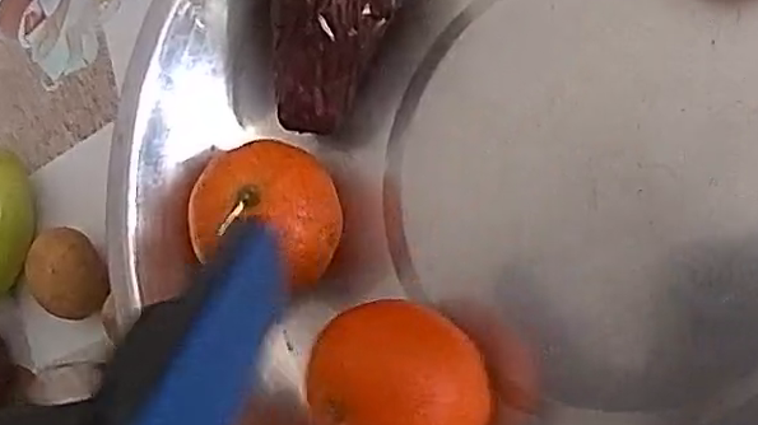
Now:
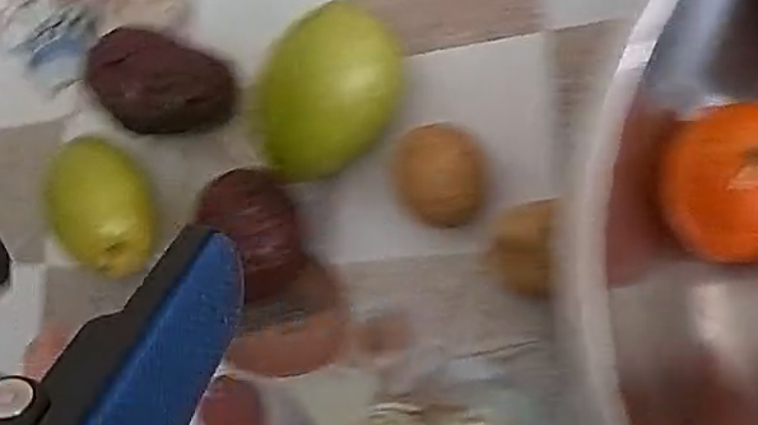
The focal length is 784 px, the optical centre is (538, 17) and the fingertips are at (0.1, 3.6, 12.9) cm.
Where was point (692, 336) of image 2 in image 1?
[253, 375]
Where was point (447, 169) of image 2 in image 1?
[55, 269]
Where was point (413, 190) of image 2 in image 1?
[39, 294]
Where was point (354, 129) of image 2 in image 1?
out of view
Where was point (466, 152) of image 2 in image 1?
[71, 248]
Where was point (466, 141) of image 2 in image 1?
[71, 239]
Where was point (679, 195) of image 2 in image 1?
[198, 249]
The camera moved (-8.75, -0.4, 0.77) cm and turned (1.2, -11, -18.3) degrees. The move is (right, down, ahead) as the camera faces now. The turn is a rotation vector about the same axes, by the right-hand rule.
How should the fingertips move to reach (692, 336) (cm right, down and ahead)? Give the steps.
Match in image 1: (253, 375)
Lens distortion: too large to triangulate
Depth by eye ≈ 16.3 cm
Right of the camera ≈ 3.5 cm
Down from the camera ≈ 7.2 cm
Offset = (right, down, depth) − fingertips = (3.5, 7.2, 16.3) − (0.1, 3.6, 12.9) = (3.4, 3.6, 3.4) cm
Between the fingers? no
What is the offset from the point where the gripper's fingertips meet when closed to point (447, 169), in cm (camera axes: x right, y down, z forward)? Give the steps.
Match in image 1: (55, 269)
Lens distortion: too large to triangulate
Depth by eye ≈ 18.7 cm
Right of the camera = (x − centre x) × depth / focal length = (447 − 538) × 18.7 / 784 = -2.2 cm
Down from the camera = (y − centre y) × depth / focal length = (169 − 17) × 18.7 / 784 = 3.6 cm
Offset = (right, down, depth) − fingertips = (-2.2, 3.6, 18.7) − (0.1, 3.6, 12.9) = (-2.3, 0.0, 5.8) cm
Between the fingers? no
